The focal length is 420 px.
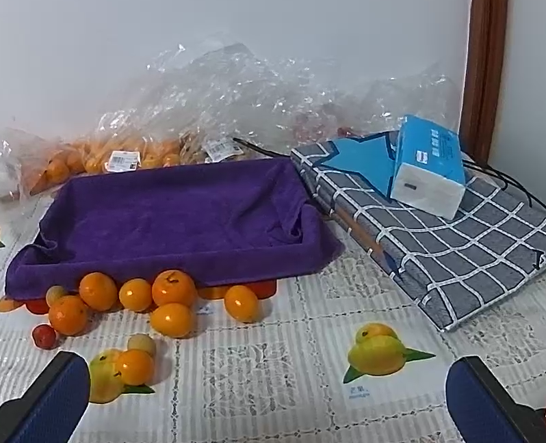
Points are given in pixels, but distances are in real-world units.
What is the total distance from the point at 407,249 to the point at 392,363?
0.12m

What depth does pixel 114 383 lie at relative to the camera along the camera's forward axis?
1.084 ft

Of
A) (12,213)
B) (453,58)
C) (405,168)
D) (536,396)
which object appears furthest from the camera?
(453,58)

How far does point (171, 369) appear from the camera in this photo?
1.144 ft

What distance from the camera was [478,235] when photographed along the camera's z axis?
0.46m

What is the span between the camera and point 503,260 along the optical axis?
419 mm

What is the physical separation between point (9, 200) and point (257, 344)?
49.9 cm

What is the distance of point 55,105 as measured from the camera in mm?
671

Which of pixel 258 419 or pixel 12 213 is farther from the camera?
pixel 12 213

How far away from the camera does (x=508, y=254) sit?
42.3cm

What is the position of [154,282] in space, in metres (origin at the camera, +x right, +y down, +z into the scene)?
(-0.122, 0.063, 0.420)

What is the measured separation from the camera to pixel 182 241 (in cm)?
49.3

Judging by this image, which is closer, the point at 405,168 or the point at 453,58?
the point at 405,168

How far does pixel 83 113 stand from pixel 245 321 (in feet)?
1.72

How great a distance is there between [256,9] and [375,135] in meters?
0.29

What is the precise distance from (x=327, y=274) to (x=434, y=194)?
6.79 inches

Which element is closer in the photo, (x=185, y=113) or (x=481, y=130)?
(x=185, y=113)

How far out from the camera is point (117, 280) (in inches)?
16.42

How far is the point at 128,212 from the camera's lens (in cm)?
55.1

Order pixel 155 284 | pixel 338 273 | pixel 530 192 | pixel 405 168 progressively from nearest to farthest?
pixel 155 284 → pixel 338 273 → pixel 405 168 → pixel 530 192

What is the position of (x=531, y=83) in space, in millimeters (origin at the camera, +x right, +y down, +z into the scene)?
(443, -241, 596)

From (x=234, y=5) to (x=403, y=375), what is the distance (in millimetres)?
601

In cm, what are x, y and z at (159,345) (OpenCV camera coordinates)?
(-10.5, 11.5, 36.9)
